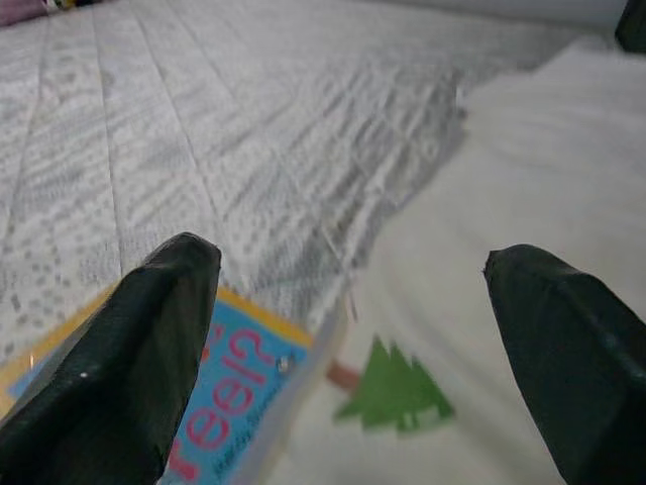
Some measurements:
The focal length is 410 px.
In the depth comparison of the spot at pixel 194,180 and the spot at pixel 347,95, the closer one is the spot at pixel 194,180.
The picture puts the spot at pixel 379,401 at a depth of 16.3 cm.
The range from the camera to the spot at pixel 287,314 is 34.0 cm.
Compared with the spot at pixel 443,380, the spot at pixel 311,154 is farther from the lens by 37.6 cm.
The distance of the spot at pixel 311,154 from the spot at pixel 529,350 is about 47.2 cm.
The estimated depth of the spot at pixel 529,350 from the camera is 8.4 cm.
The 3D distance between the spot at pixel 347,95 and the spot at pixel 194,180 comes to 32.7 cm.
